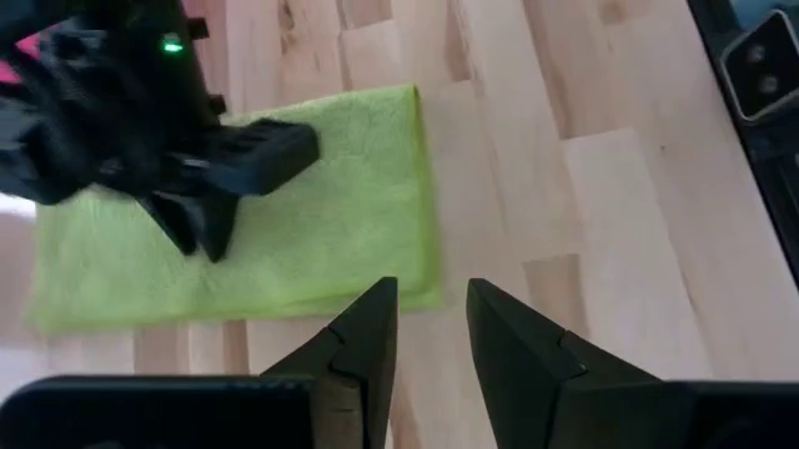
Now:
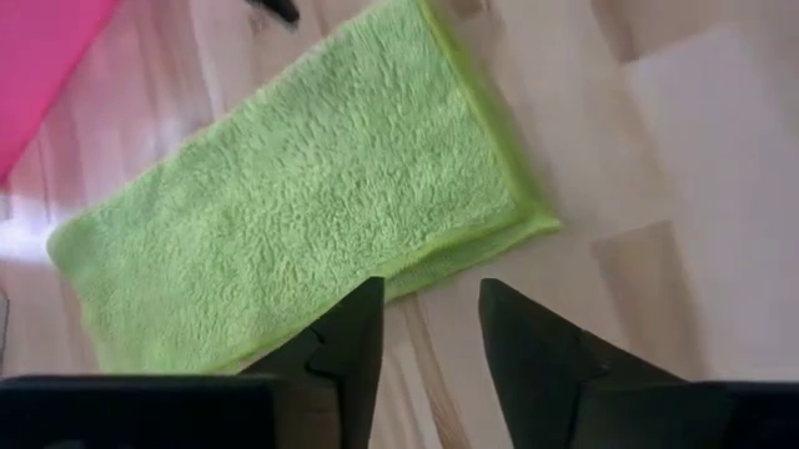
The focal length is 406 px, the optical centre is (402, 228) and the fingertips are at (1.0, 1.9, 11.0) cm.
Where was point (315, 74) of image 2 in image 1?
[319, 119]
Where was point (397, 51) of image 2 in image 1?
[381, 131]
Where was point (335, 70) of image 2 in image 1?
[331, 124]
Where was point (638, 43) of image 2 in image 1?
[575, 129]
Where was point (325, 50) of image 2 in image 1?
[328, 106]
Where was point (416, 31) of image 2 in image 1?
[399, 121]
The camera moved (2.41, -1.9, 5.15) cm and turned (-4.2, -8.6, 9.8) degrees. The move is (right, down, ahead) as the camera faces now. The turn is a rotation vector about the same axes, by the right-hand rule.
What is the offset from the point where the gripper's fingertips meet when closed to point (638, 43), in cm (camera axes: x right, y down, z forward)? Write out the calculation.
Same point in image 1: (575, 129)
Lens distortion: small
With the camera's turn undone = (575, 129) rotated by (4.2, 8.6, -9.8) degrees = (633, 51)
Shift in y = 51 - 43 = 8 px, too small to triangulate
Estimated depth ≈ 17.7 cm
Right of the camera ≈ 10.4 cm
Down from the camera ≈ -8.2 cm
From the fingertips = (right, down, depth) - fingertips = (10.4, -8.2, 17.7) - (1.0, 1.9, 11.0) = (9.4, -10.1, 6.7) cm
Between the fingers? no
